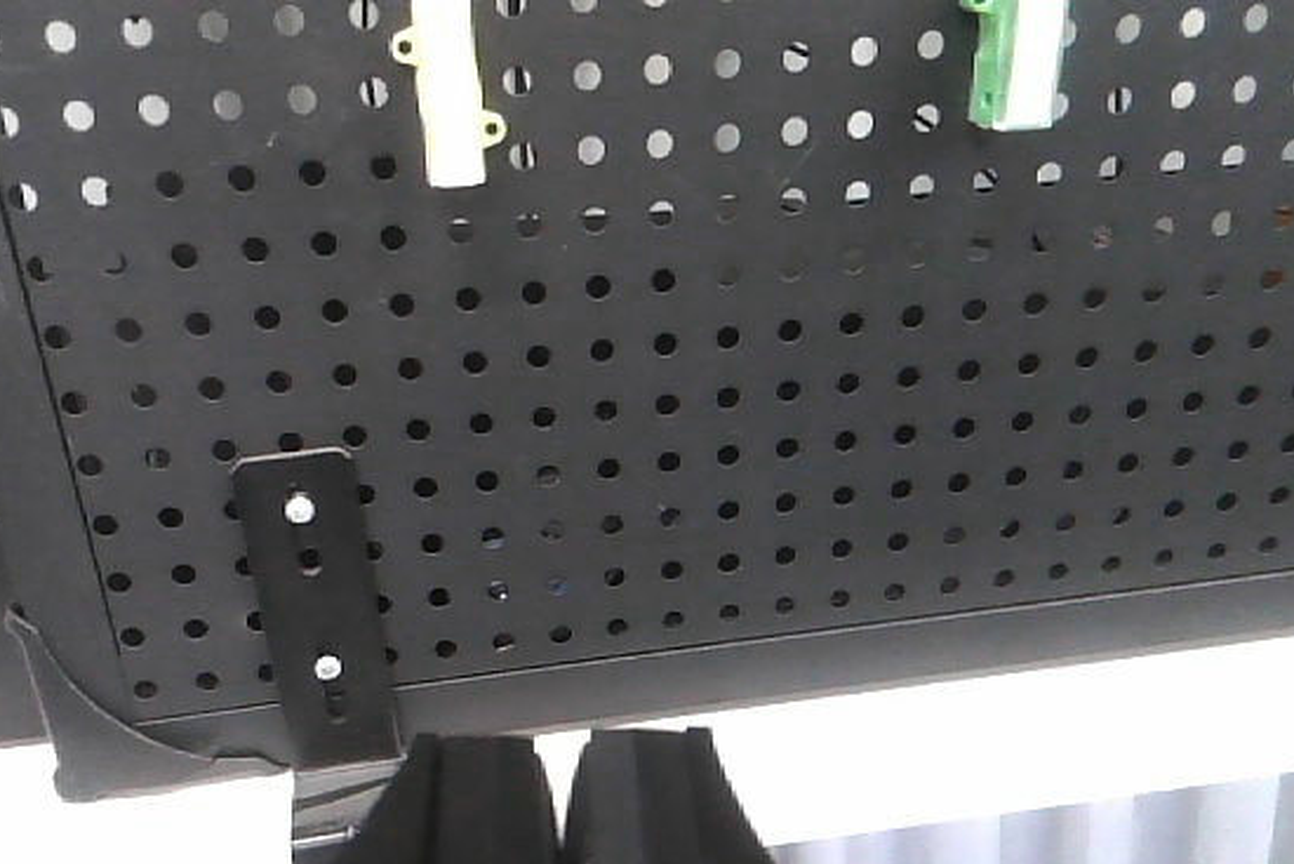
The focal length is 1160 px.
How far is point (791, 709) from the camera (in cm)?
33.9
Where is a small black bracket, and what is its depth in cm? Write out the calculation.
Location: (295, 500)
Edge pixels: (263, 618), (376, 599)
Size in pixels = √((376 - 263)² + (618 - 599)²) = 115 px
Real size ≈ 2.9 cm
Depth = focal length · real size / size in pixels = 1160 · 2.9 / 115 = 29.3 cm
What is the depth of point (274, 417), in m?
0.286
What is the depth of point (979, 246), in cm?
29.4
